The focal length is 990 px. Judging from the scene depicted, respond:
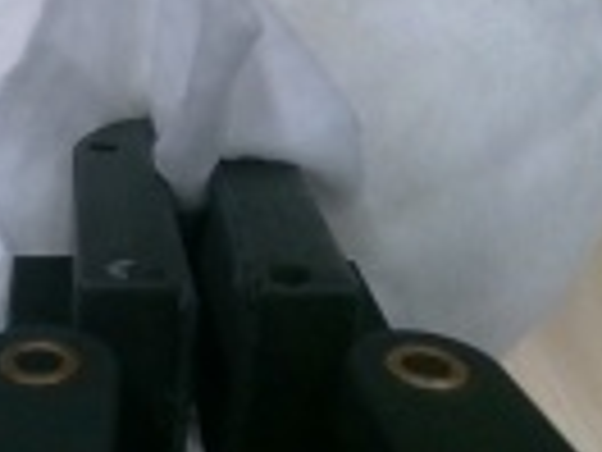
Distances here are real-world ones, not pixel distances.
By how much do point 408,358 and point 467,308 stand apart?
5.1cm

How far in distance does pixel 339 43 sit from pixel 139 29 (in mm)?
21

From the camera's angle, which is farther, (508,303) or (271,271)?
(508,303)

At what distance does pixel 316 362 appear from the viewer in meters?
0.077

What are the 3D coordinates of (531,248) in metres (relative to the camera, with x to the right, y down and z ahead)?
(0.026, 0.002, 0.127)

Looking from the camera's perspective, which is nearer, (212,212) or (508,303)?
(212,212)

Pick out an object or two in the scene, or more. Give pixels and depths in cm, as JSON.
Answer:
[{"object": "wipe", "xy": [134, 70], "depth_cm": 10.2}]

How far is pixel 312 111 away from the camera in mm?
100

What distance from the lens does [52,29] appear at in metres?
0.093

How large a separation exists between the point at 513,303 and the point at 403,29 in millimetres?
41

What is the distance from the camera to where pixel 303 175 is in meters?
0.100

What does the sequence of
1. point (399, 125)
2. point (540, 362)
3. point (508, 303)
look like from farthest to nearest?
1. point (540, 362)
2. point (508, 303)
3. point (399, 125)

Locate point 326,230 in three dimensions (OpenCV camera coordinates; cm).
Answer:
(0.2, 0.0, 8.6)

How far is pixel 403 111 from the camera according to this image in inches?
4.21

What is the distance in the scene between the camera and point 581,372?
0.240m

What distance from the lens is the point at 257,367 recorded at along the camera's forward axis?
0.076 m

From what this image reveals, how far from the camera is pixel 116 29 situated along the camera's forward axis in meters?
0.098

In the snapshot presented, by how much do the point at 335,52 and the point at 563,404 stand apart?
0.505 feet
